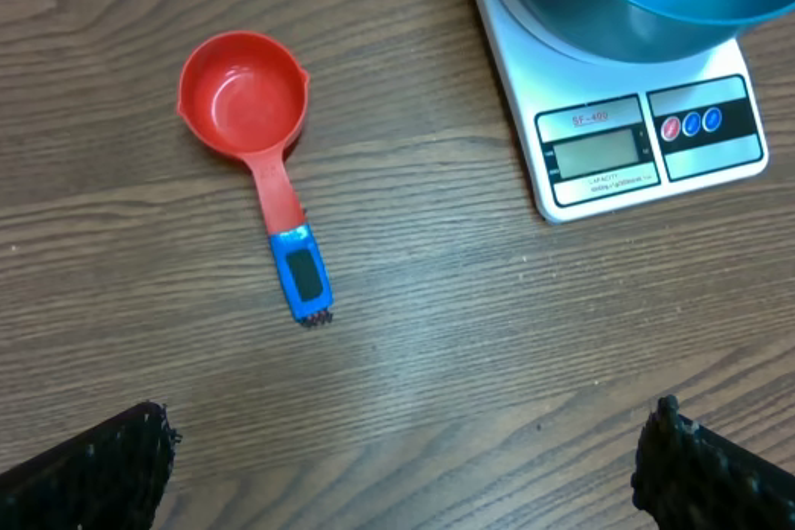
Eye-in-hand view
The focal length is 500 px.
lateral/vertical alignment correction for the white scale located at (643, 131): 5.4 inches to the right; 0.4 inches up
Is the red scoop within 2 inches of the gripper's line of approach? no
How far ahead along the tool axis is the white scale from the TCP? 8.8 inches
